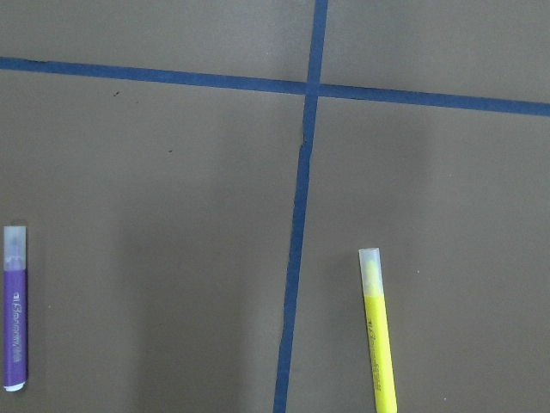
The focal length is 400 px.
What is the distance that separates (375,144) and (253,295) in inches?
6.16

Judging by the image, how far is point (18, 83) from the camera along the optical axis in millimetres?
331

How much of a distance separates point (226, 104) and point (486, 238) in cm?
23.5

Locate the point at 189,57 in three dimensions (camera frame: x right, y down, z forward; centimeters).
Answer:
(-7.1, -12.1, 32.6)

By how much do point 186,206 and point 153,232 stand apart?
3.5 cm

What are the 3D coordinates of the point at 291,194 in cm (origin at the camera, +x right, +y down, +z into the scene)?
(1.3, -0.9, 32.2)

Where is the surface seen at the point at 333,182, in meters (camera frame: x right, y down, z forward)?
(0.047, -0.018, 0.321)

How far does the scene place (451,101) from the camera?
0.317 m

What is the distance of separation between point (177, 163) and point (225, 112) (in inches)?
2.25

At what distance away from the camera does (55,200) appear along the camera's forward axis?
0.330 m

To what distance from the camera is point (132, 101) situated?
0.328 metres

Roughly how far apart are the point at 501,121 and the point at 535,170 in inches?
1.87

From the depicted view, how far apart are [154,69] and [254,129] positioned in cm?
9.7

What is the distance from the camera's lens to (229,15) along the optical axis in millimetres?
325

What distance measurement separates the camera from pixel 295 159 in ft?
1.057

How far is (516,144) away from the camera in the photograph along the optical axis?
12.43 inches

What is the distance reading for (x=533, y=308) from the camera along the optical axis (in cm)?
31.5

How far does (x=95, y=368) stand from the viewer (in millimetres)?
327
